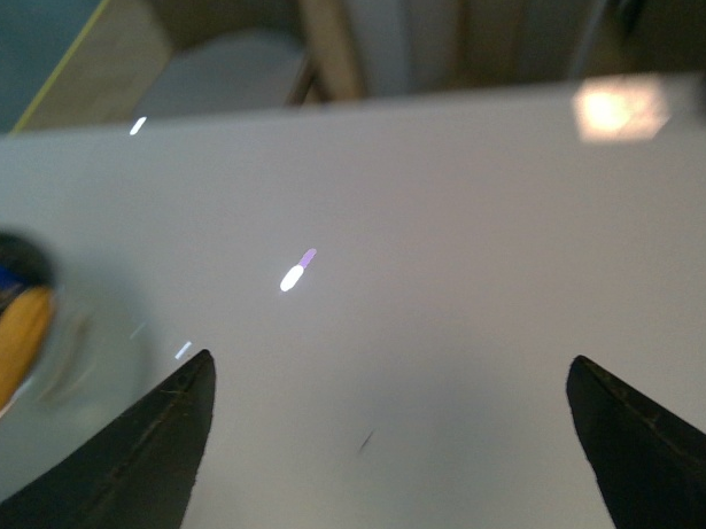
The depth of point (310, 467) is 0.40 metres.
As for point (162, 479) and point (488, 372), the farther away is point (488, 372).
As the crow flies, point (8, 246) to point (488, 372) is 0.48 metres.
